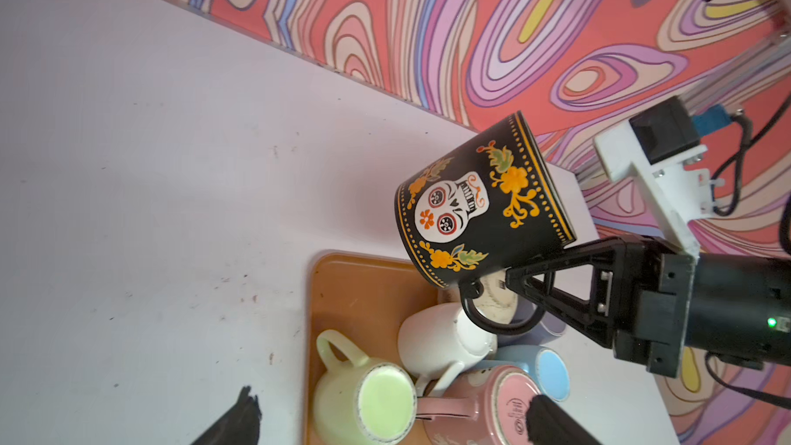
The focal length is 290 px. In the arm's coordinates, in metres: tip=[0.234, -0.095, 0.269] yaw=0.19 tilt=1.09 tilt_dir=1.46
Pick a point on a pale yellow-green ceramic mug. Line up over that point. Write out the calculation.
Pale yellow-green ceramic mug: at (363, 398)
Going straight down, the gripper lands at: (262, 427)
Error right in the image ≈ 0.057 m
Error up in the image ≈ 0.019 m
Image right, in the arm's axes = (cos(yaw), sin(yaw)) = (cos(0.19), sin(0.19)) = (0.982, 0.189)
Image up, in the arm's axes = (-sin(yaw), cos(yaw)) = (-0.189, 0.982)
Move = error right * image right + error up * image up = 0.057 * (0.982, 0.189) + 0.019 * (-0.189, 0.982) = (0.052, 0.029) m
Goal = tip + move = (0.234, -0.095) + (0.052, 0.029) = (0.286, -0.066) m
Length of the move = sqrt(0.052^2 + 0.029^2) = 0.060 m
Lined up to begin with (within 0.02 m)? 0.060 >= 0.02, so no
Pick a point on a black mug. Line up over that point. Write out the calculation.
Black mug: at (480, 216)
Going straight down, the gripper lands at: (262, 427)
Error right in the image ≈ 0.086 m
Error up in the image ≈ 0.121 m
Image right, in the arm's axes = (cos(yaw), sin(yaw)) = (cos(0.19), sin(0.19)) = (0.982, 0.189)
Image up, in the arm's axes = (-sin(yaw), cos(yaw)) = (-0.189, 0.982)
Move = error right * image right + error up * image up = 0.086 * (0.982, 0.189) + 0.121 * (-0.189, 0.982) = (0.062, 0.135) m
Goal = tip + move = (0.234, -0.095) + (0.062, 0.135) = (0.296, 0.040) m
Length of the move = sqrt(0.062^2 + 0.135^2) = 0.149 m
Lined up to begin with (within 0.02 m)? 0.149 >= 0.02, so no
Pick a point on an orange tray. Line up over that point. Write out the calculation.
Orange tray: at (366, 292)
Going straight down, the gripper lands at: (262, 427)
Error right in the image ≈ 0.097 m
Error up in the image ≈ 0.146 m
Image right, in the arm's axes = (cos(yaw), sin(yaw)) = (cos(0.19), sin(0.19)) = (0.982, 0.189)
Image up, in the arm's axes = (-sin(yaw), cos(yaw)) = (-0.189, 0.982)
Move = error right * image right + error up * image up = 0.097 * (0.982, 0.189) + 0.146 * (-0.189, 0.982) = (0.068, 0.162) m
Goal = tip + move = (0.234, -0.095) + (0.068, 0.162) = (0.302, 0.067) m
Length of the move = sqrt(0.068^2 + 0.162^2) = 0.176 m
Lined up to begin with (within 0.02 m)? 0.176 >= 0.02, so no
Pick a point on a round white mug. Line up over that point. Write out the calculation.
Round white mug: at (442, 344)
Going straight down, the gripper lands at: (262, 427)
Error right in the image ≈ 0.155 m
Error up in the image ≈ 0.074 m
Image right, in the arm's axes = (cos(yaw), sin(yaw)) = (cos(0.19), sin(0.19)) = (0.982, 0.189)
Image up, in the arm's axes = (-sin(yaw), cos(yaw)) = (-0.189, 0.982)
Move = error right * image right + error up * image up = 0.155 * (0.982, 0.189) + 0.074 * (-0.189, 0.982) = (0.138, 0.102) m
Goal = tip + move = (0.234, -0.095) + (0.138, 0.102) = (0.372, 0.007) m
Length of the move = sqrt(0.138^2 + 0.102^2) = 0.172 m
Lined up to begin with (within 0.02 m)? 0.172 >= 0.02, so no
